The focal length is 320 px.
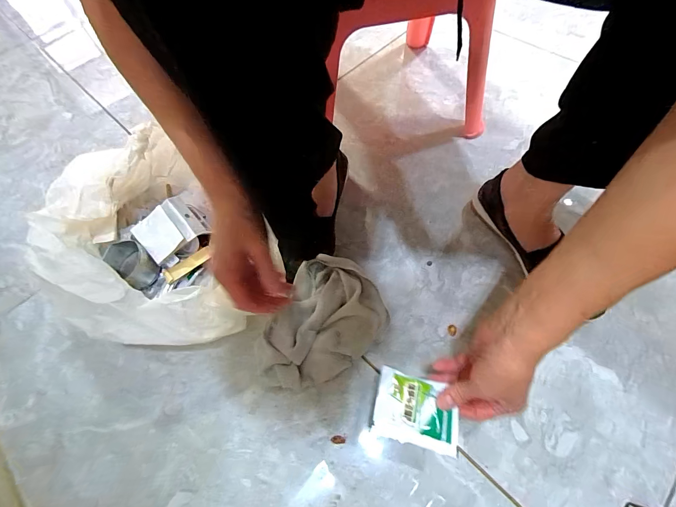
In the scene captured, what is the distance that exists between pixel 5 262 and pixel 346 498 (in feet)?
2.236

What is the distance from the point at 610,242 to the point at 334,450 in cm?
36.4

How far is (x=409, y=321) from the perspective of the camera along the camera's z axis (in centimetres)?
46.4

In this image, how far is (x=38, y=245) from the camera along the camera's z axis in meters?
0.443

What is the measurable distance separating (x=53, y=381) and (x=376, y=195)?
0.569 m

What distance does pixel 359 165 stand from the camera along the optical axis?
59.7cm

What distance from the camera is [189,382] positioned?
0.444 metres

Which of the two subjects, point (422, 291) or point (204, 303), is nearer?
point (204, 303)

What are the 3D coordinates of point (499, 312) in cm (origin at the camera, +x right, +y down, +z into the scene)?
(16.2, 5.9, 31.8)

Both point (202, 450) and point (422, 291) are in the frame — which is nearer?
point (202, 450)

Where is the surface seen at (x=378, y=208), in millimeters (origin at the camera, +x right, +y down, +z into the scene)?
(72, -78, 558)

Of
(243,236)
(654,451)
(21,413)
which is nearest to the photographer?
(243,236)

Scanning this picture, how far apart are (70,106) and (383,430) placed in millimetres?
951

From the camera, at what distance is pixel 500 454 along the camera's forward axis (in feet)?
1.251

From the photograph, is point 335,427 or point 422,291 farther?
point 422,291

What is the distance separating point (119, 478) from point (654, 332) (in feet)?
2.387

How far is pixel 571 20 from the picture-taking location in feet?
2.549

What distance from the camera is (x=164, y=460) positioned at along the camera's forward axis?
1.311 ft

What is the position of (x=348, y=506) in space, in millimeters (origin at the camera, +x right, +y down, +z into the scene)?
(12, 291, 365)

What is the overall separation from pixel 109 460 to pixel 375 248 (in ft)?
1.515

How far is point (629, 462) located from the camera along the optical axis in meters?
0.372

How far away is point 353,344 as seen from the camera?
1.394 feet

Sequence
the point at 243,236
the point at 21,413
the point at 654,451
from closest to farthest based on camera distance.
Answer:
the point at 243,236 < the point at 654,451 < the point at 21,413
